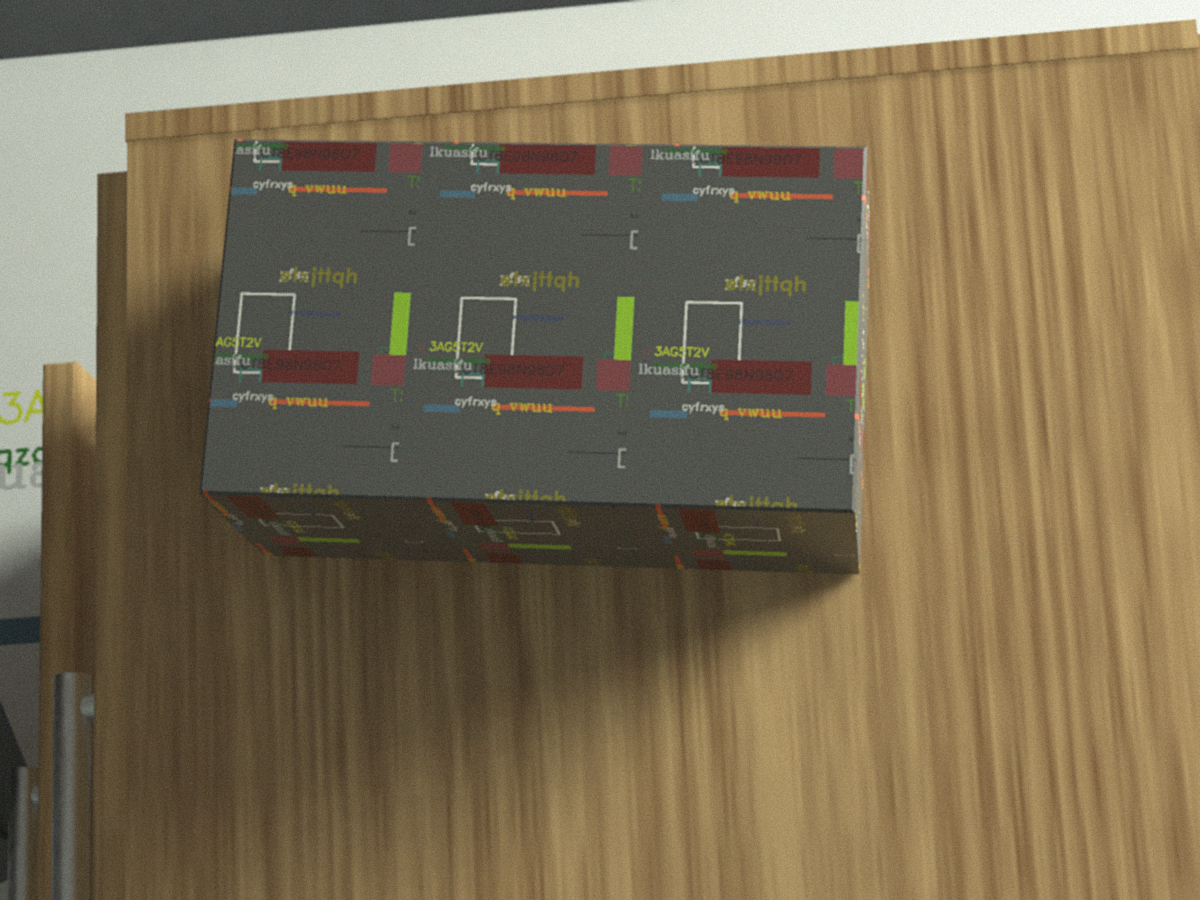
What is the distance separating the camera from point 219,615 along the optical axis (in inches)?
26.94

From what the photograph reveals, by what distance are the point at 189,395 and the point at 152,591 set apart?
5.4cm

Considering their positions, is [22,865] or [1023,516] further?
[22,865]

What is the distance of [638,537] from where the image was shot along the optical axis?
0.641 meters

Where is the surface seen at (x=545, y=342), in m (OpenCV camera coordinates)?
(-0.013, -0.026, 0.622)

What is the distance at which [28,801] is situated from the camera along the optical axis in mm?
934

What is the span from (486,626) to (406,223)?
0.111m

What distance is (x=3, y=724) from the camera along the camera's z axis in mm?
1029

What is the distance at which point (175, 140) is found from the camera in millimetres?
721

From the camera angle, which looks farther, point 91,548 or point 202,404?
point 91,548

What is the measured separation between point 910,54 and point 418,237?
157 mm

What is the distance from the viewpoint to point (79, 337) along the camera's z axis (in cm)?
107.9

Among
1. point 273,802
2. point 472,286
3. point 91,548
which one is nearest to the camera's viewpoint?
point 472,286

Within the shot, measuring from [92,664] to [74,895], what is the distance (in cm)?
15.0

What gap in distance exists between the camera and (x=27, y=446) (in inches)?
42.08

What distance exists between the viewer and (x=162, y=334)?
707 millimetres

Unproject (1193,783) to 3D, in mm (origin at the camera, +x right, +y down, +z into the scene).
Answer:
(147, 83, 645)
